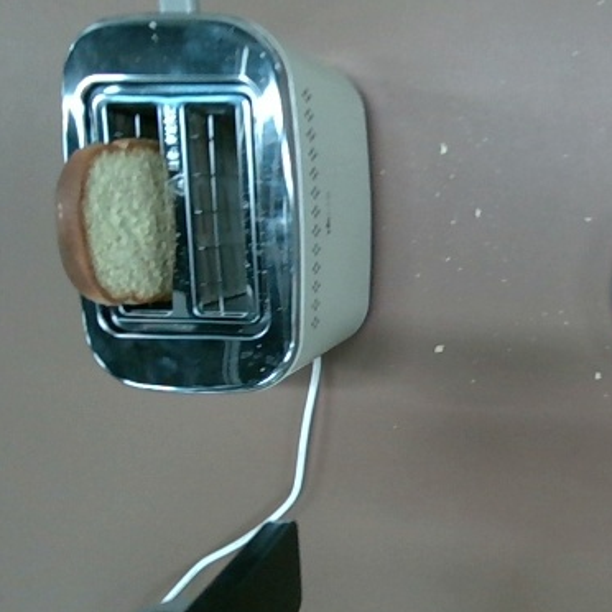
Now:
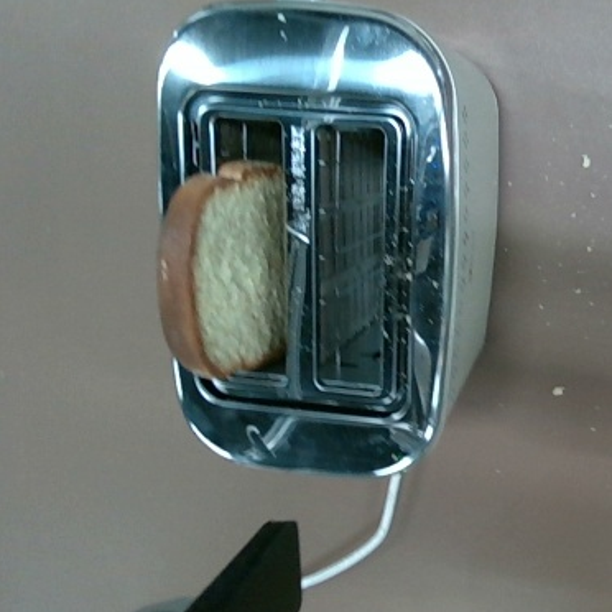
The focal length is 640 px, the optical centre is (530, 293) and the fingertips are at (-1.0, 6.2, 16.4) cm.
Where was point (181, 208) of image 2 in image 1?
[74, 164]
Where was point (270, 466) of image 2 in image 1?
[163, 385]
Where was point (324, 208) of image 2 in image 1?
[200, 174]
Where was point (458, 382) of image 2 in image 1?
[328, 322]
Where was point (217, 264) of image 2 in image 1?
[106, 210]
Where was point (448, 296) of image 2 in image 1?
[296, 231]
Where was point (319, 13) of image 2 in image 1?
[181, 20]
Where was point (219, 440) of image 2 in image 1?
[119, 367]
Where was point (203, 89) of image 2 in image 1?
[95, 82]
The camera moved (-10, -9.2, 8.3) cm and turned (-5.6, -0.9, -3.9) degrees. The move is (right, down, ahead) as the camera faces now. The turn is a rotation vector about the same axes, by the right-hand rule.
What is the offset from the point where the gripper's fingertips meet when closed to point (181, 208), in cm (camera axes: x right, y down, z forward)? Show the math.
In image 1: (74, 164)
Lens distortion: small
With the camera's turn undone = (74, 164) rotated by (5.6, 0.9, 3.9) degrees = (89, 68)
Shift in y = 68 − 208 = -140 px
Pixels from centre = 68 − 293 = -225 px
Depth = (focal length × move down − pixels from centre × move ahead) ÷ shift = (640 × (-9.2) − (-225) × 8.3) ÷ (-140) = (-5888 − (-1867.5)) ÷ (-140) = -4020.5 ÷ (-140) = 28.7 cm
Right of the camera ≈ -15.8 cm
Down from the camera ≈ -3.9 cm
From the fingertips = (right, down, depth) − fingertips = (-15.8, -3.9, 28.7) − (-1.0, 6.2, 16.4) = (-14.8, -10.1, 12.3) cm
Is that point where the fingertips would close? no
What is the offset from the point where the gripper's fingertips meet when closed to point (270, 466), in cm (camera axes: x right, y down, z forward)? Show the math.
In image 1: (163, 385)
Lens distortion: small
With the camera's turn undone = (163, 385) rotated by (5.6, 0.9, 3.9) degrees = (176, 297)
Shift in y = 297 − 466 = -169 px
Pixels from centre = 297 − 293 = 4 px
Depth = (focal length × move down − pixels from centre × move ahead) ÷ shift = (640 × (-9.2) − 4 × 8.3) ÷ (-169) = (-5888 − 33.2) ÷ (-169) = -5921.2 ÷ (-169) = 35.0 cm
Right of the camera = (x − centre x) × depth ÷ focal length = (270 − 530) × 35.0 ÷ 640 = -14.2 cm
Down from the camera = (y − centre y) × depth ÷ focal length = (466 − 293) × 35.0 ÷ 640 = 9.5 cm
From the fingertips = (right, down, depth) − fingertips = (-14.2, 9.5, 35.0) − (-1.0, 6.2, 16.4) = (-13.2, 3.3, 18.6) cm
Is that point where the fingertips would close? no
